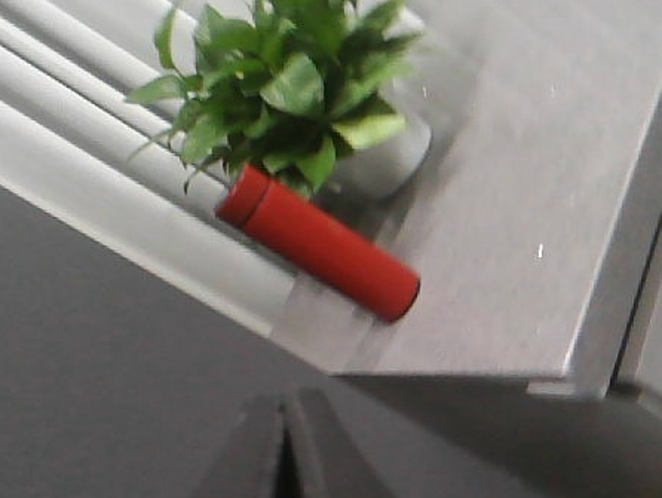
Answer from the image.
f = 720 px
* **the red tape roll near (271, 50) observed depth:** not in frame
